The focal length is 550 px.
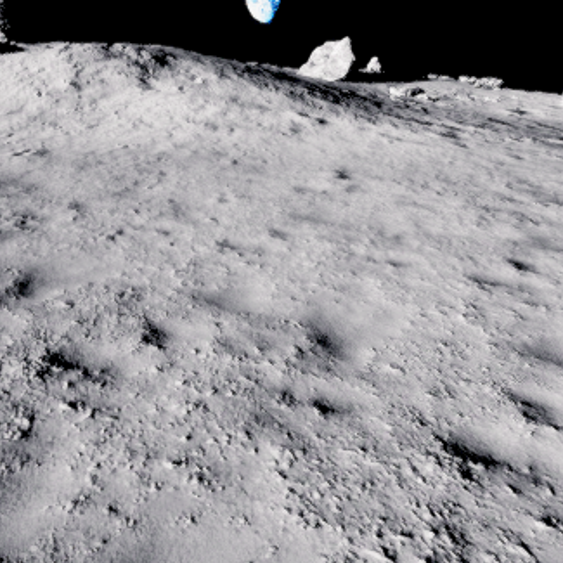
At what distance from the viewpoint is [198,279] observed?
26.5ft

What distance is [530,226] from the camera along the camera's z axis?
1074 cm

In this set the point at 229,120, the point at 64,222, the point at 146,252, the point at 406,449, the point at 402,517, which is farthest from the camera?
the point at 229,120

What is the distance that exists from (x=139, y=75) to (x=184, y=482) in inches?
1014

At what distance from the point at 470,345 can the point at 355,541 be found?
3389 mm

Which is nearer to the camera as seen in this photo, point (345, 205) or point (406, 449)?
point (406, 449)

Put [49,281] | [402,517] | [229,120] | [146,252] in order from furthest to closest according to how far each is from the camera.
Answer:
[229,120] → [146,252] → [49,281] → [402,517]

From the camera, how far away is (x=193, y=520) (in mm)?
3748

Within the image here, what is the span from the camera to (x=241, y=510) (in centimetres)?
385

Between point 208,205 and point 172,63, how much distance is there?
19.8 m

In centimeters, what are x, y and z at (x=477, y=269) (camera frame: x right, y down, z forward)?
(307, -15, 862)

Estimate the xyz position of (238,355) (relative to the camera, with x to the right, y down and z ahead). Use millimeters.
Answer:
(-464, 840, 6020)

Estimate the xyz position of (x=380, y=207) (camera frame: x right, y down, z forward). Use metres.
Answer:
(2.09, -1.47, 11.86)

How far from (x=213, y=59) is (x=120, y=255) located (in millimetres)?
27117

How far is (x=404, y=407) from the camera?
516 centimetres

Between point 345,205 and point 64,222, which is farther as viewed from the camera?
point 345,205

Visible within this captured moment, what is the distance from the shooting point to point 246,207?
11.7 meters

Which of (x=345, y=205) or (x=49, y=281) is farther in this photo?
(x=345, y=205)

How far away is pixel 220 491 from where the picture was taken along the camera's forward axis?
159 inches

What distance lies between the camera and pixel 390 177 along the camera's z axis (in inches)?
566

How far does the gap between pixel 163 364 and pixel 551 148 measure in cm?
1712

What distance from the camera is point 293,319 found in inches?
273

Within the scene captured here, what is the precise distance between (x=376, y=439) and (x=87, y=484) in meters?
2.38
